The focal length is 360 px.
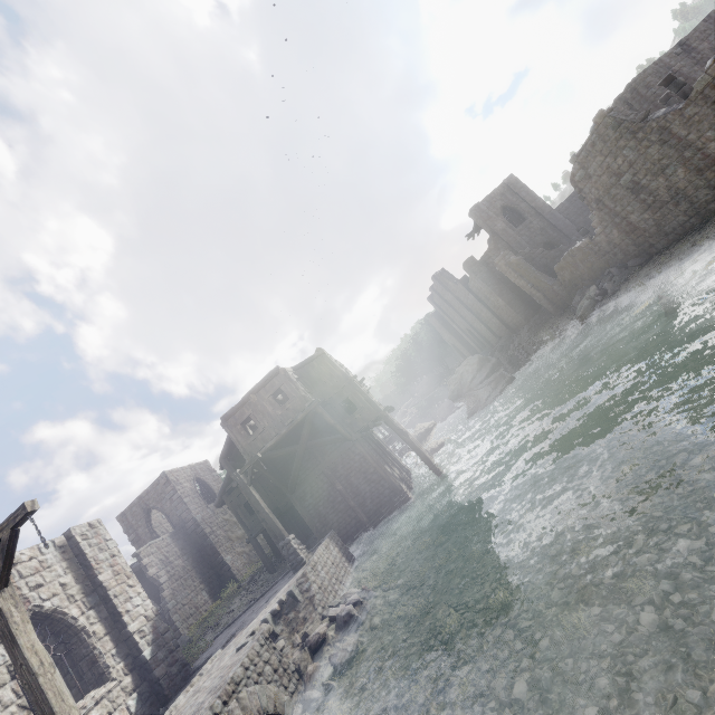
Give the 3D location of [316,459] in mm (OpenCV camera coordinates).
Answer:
(-2406, 6031, 21094)

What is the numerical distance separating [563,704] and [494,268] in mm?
37589

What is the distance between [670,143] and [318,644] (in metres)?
23.6

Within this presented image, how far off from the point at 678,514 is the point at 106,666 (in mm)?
15583

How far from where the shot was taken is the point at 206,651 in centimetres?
1505

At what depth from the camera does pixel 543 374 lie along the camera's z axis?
72.5 feet

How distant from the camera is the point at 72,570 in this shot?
40.3 feet

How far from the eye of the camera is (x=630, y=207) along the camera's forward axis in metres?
19.4

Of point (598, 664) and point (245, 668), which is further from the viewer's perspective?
point (245, 668)

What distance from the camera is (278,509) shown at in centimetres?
2317

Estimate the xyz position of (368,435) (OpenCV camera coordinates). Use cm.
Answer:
(74, 544, 2503)

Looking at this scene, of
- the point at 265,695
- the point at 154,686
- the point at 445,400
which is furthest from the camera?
the point at 445,400

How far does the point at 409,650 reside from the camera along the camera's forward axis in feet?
23.6

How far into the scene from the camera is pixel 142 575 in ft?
88.8

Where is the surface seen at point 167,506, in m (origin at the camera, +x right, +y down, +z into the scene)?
(-15.83, 12.40, 29.72)

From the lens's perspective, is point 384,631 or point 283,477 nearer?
point 384,631

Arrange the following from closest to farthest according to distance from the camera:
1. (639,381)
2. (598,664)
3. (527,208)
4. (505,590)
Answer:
(598,664) → (505,590) → (639,381) → (527,208)

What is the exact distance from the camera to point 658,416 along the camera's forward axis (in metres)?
8.26

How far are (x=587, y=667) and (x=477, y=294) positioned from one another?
132 feet

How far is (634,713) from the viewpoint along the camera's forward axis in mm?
3578

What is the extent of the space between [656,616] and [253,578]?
83.0 feet

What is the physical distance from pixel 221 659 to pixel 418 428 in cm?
2668

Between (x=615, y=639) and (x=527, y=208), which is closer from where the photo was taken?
(x=615, y=639)
